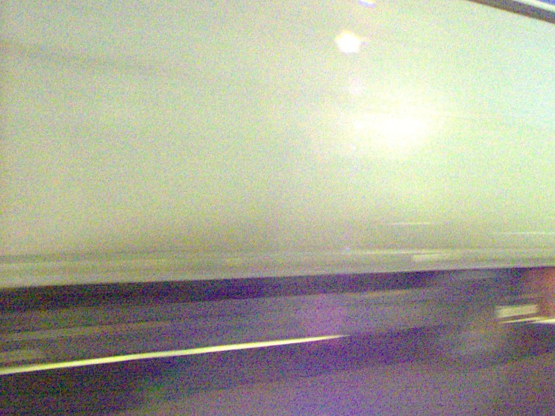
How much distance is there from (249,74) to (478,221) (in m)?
2.74

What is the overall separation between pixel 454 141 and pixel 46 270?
382cm

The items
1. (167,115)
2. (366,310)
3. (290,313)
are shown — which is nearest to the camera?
(167,115)

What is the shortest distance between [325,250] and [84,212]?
1.96 meters

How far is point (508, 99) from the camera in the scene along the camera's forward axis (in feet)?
20.0

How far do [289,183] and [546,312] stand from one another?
3566 millimetres

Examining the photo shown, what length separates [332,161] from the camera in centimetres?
520

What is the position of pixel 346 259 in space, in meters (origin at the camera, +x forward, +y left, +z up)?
(5.26, -0.62, -0.44)

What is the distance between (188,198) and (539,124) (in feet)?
12.9

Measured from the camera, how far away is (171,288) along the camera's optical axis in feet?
15.1

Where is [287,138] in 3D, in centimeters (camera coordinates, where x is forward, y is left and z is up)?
(506, -9, 56)

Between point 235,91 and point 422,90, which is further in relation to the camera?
point 422,90

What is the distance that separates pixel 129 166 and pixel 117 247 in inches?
22.7

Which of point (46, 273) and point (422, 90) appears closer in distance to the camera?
point (46, 273)

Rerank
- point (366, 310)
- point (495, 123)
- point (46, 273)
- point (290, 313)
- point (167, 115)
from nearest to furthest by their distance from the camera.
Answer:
point (46, 273), point (167, 115), point (290, 313), point (366, 310), point (495, 123)

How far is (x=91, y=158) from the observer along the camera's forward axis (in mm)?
4458

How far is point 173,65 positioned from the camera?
465cm

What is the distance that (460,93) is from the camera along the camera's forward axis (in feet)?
19.1

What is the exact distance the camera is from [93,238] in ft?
14.6

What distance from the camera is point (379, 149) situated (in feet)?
17.8

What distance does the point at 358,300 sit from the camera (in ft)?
17.7

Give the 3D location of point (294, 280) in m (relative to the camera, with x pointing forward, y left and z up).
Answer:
(5.02, -0.15, -0.59)

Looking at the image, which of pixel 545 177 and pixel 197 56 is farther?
pixel 545 177
